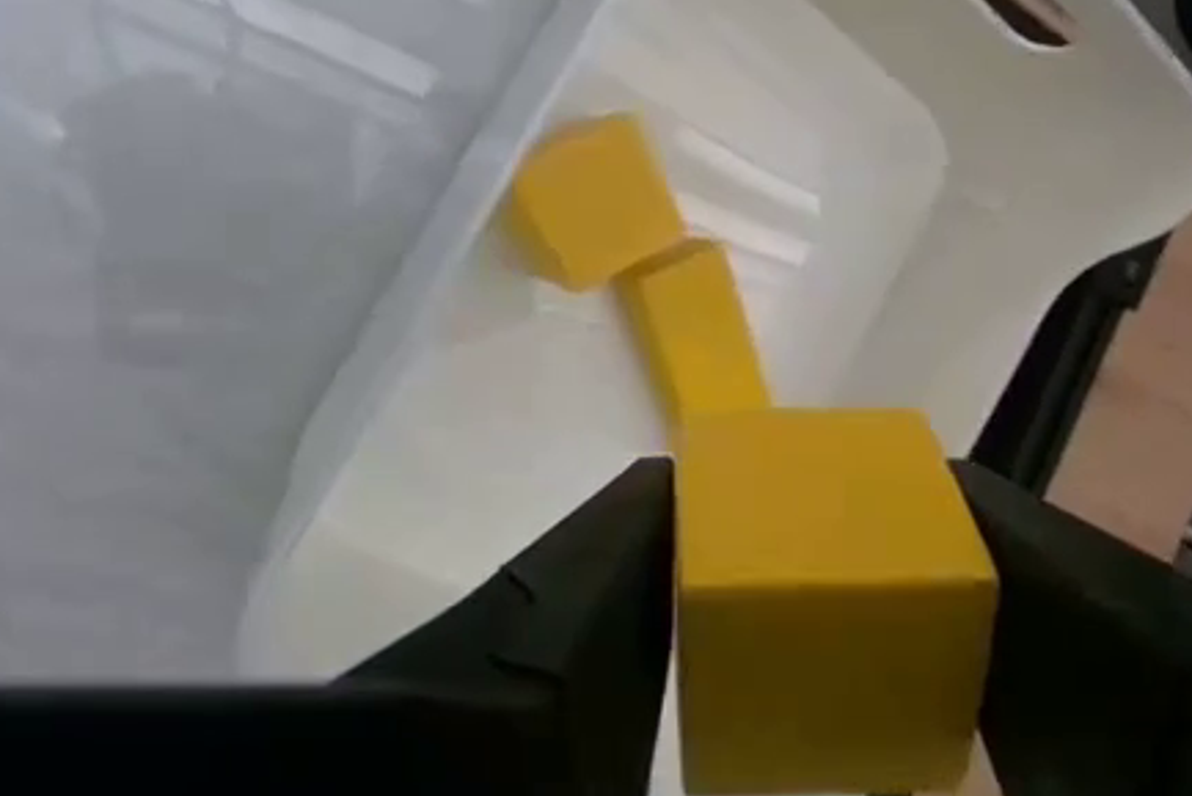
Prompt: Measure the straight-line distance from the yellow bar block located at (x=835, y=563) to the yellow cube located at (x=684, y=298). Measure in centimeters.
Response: ~14.6 centimeters

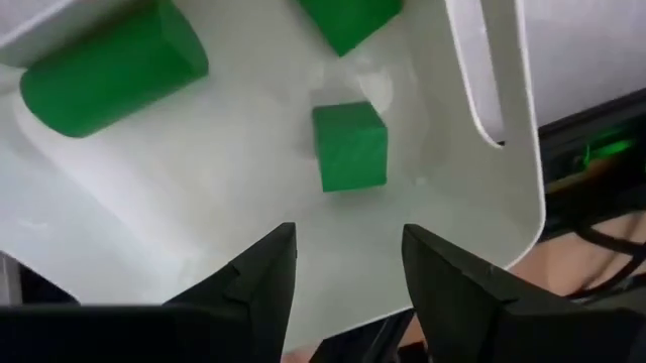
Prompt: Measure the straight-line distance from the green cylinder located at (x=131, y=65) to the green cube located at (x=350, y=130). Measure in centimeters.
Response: ~8.7 centimeters

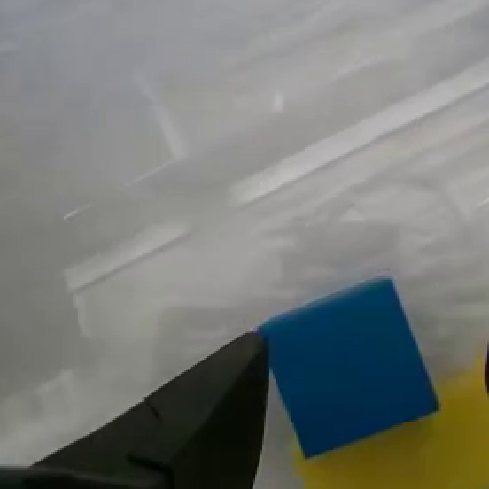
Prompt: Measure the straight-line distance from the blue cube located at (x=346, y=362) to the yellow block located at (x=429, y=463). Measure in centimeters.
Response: ~3.5 centimeters

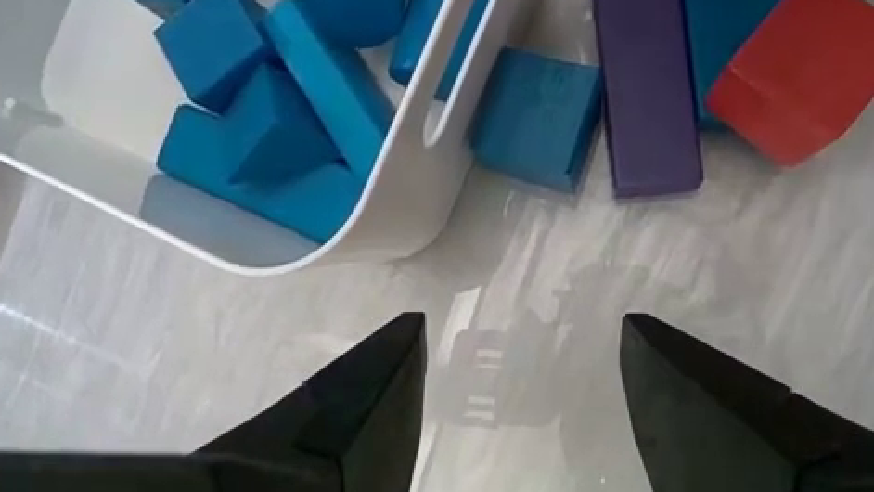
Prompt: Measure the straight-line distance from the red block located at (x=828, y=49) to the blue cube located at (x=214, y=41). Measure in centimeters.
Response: ~16.8 centimeters

